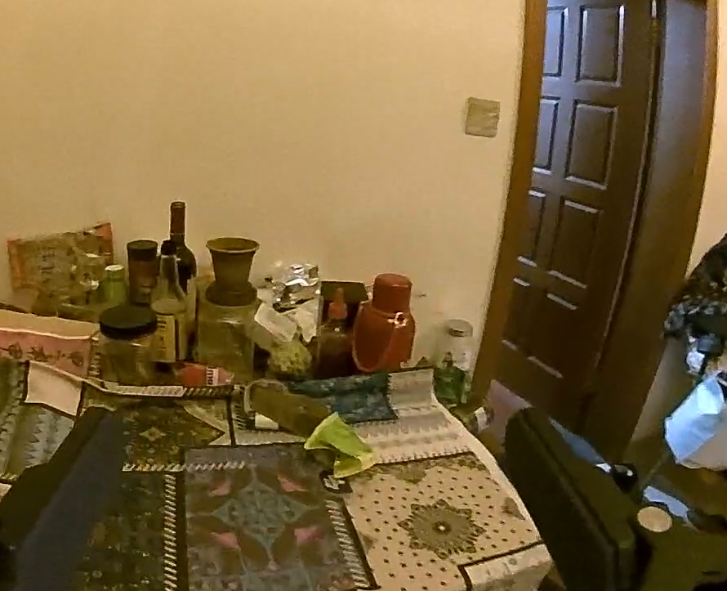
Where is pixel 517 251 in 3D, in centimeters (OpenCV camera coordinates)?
(39.3, -10.9, 123.5)

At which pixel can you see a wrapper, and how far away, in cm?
(338, 441), 62.7 cm

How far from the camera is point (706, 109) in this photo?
1.296 m

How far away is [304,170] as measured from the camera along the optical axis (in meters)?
0.993

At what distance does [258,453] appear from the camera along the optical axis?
2.127ft

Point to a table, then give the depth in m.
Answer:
[420,535], 0.538 m

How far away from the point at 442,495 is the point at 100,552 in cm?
41.7

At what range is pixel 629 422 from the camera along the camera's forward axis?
5.657 feet

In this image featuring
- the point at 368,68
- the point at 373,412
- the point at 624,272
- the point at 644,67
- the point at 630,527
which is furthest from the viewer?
the point at 624,272

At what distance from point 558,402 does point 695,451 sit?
830 millimetres

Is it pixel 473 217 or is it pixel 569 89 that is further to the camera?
pixel 569 89

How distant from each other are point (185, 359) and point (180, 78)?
20.67 inches

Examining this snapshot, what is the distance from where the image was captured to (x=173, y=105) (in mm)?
858

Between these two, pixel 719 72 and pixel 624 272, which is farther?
pixel 624 272

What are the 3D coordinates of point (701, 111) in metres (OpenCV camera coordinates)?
(1.137, -0.582, 1.308)

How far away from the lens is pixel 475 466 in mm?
669

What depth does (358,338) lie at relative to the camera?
81.9cm

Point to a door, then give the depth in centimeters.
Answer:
[583, 191], 182.6 centimeters

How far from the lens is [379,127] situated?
3.319ft

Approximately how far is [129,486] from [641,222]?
5.802ft
